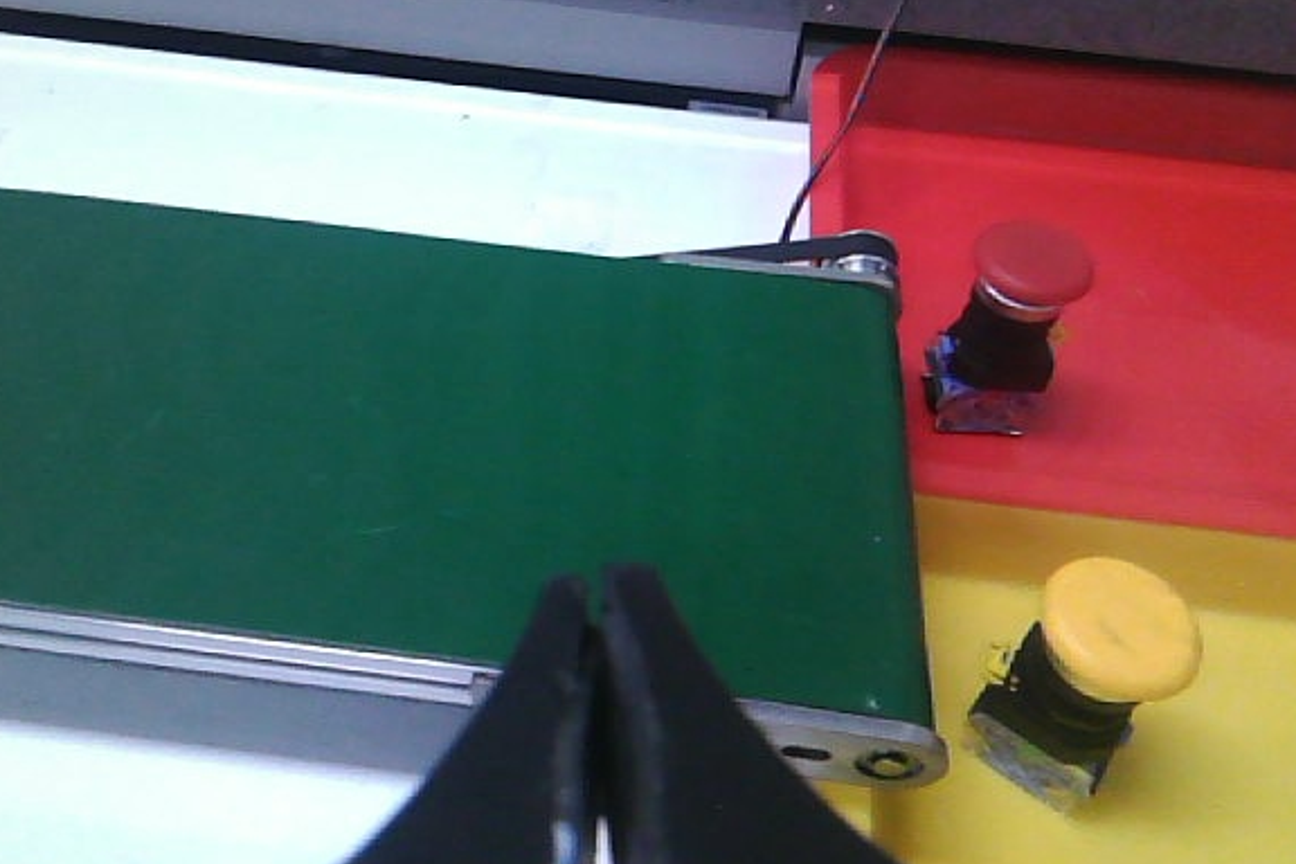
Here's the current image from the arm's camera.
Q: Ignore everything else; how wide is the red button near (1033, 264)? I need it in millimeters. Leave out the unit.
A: 36
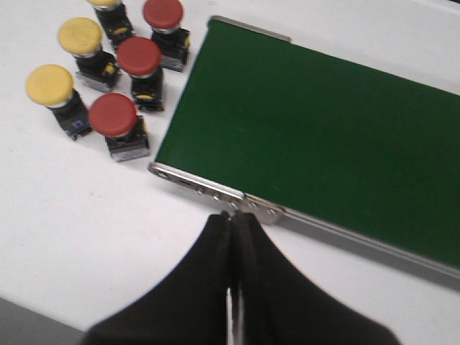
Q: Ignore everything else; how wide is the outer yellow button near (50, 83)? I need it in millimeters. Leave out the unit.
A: 37
